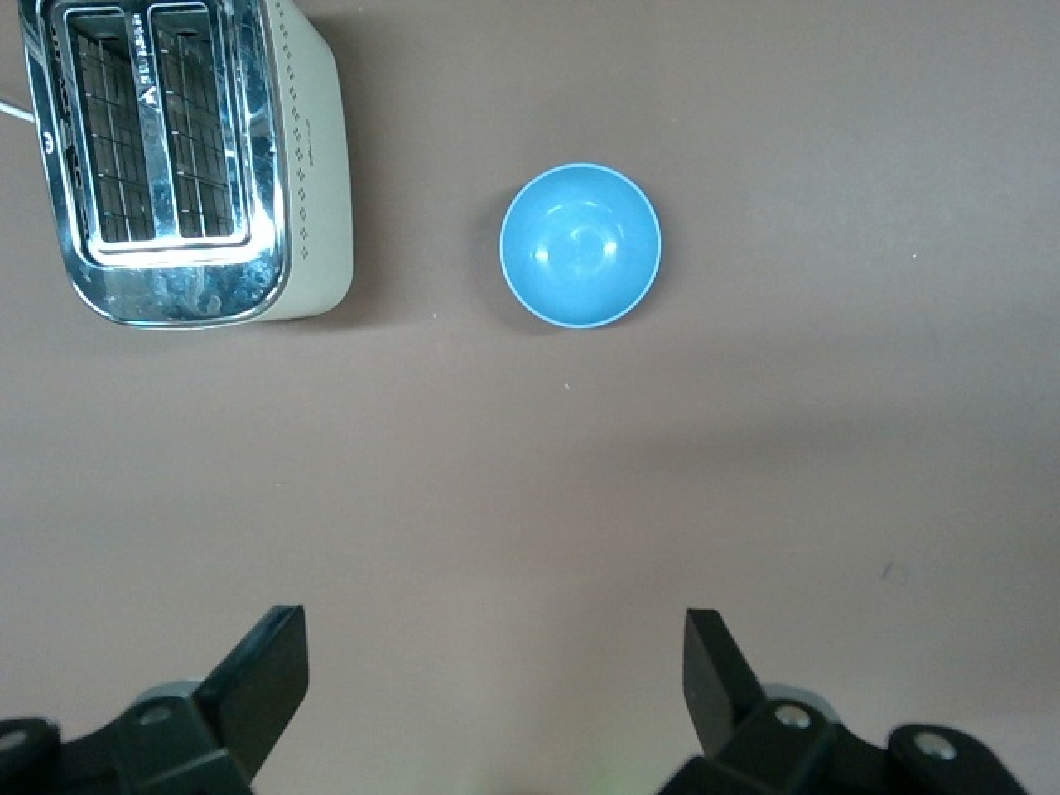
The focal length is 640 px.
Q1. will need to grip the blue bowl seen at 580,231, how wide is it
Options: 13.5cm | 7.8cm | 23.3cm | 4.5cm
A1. 13.5cm

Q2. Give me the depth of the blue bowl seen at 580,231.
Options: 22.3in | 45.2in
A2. 22.3in

